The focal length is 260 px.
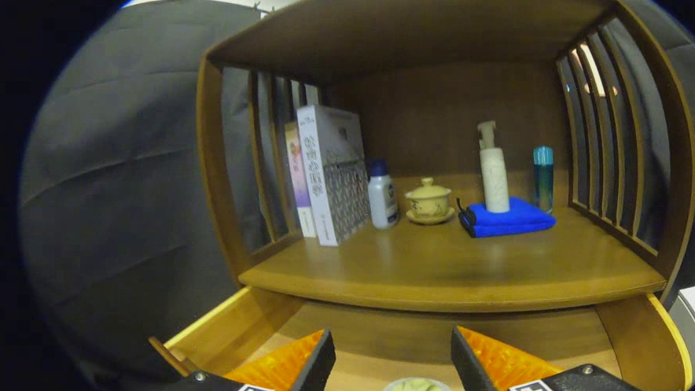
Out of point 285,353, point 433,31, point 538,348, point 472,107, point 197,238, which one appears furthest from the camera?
point 197,238

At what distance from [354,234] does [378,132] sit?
261 mm

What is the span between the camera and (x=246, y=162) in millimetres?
923

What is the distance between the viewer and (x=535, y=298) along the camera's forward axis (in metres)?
0.160

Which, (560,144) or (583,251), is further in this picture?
(560,144)

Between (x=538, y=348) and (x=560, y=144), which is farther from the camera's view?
(x=560, y=144)

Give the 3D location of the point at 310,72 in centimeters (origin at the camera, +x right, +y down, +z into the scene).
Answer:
(-8.3, -28.5, 46.4)

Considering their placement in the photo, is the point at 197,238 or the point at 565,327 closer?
the point at 565,327

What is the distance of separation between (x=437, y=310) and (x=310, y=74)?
515mm

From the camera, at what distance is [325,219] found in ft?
1.262

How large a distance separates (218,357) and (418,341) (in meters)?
0.266

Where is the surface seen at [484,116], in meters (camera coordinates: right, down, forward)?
(0.260, -0.187, 0.436)

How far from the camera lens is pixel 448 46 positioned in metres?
0.357

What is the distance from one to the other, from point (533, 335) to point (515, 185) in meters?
0.340

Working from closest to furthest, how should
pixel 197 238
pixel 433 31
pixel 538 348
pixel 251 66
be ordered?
pixel 538 348 < pixel 433 31 < pixel 251 66 < pixel 197 238

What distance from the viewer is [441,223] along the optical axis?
41.0 centimetres

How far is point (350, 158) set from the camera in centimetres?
45.1

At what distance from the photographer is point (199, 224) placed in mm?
797

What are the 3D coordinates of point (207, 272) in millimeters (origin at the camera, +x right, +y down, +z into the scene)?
(-515, 290, 786)

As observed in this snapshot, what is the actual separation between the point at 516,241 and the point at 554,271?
97 millimetres

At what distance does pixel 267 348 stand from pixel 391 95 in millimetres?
572

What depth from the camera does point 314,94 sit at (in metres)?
0.544

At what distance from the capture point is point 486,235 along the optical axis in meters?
0.316
